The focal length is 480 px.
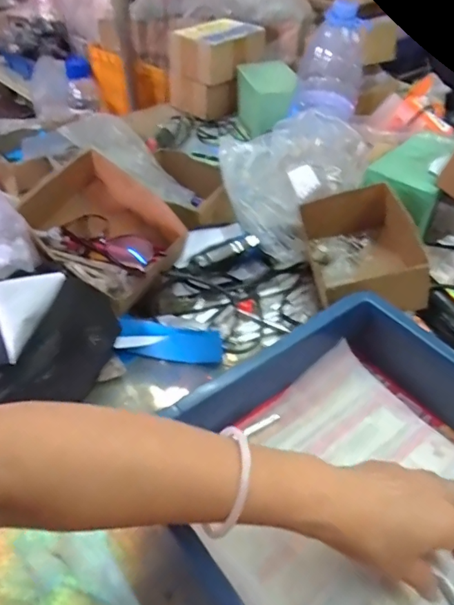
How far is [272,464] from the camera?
0.29 metres

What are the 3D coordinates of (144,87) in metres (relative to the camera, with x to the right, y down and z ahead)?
(-0.224, -0.585, 1.298)

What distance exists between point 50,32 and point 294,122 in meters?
1.26

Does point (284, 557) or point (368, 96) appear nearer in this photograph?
point (284, 557)

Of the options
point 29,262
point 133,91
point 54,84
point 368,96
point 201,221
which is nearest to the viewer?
point 29,262

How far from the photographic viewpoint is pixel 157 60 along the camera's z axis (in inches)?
50.01

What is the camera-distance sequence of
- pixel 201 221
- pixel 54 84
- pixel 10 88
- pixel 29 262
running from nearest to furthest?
pixel 29 262 → pixel 201 221 → pixel 54 84 → pixel 10 88

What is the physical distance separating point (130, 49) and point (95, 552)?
1.23m

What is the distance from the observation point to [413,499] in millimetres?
303

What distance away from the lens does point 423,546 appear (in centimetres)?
29.6

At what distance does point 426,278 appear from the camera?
48.7 centimetres

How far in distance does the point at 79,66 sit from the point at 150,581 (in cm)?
79.0

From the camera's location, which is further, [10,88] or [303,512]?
[10,88]

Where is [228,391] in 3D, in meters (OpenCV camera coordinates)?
(0.001, 0.078, 0.418)

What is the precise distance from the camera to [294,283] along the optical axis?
60.3 centimetres

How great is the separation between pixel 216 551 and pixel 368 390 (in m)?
0.21

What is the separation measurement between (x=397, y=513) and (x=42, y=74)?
154.0 cm

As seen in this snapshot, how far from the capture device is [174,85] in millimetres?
1002

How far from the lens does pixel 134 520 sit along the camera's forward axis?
26.6 cm

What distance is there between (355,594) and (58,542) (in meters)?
0.23

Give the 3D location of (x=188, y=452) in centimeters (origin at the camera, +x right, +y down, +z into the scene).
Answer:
(-2.1, 8.2, 26.2)

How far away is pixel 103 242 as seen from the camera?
0.52 metres

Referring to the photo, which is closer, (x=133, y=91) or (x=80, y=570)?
(x=80, y=570)
